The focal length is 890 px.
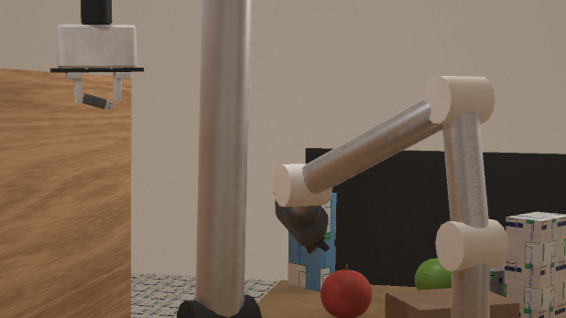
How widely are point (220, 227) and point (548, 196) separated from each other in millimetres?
1234

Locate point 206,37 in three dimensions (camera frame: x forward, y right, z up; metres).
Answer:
(0.848, -0.073, 0.116)

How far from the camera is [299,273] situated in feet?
5.44

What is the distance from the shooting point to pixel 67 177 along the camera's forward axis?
149.9cm

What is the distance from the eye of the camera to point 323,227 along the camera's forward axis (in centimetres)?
123.6

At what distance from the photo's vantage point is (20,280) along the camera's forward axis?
135.2cm

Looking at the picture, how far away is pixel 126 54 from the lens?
126.1 cm

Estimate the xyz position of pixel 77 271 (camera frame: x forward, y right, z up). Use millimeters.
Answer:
(1549, -356, -196)

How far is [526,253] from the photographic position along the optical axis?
1360 millimetres

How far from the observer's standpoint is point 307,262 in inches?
64.68

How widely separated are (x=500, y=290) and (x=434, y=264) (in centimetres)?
13.0

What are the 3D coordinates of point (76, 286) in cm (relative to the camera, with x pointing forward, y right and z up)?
(154.7, -35.7, -22.1)

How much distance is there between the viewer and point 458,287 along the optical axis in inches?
38.10

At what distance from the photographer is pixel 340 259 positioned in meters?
2.02
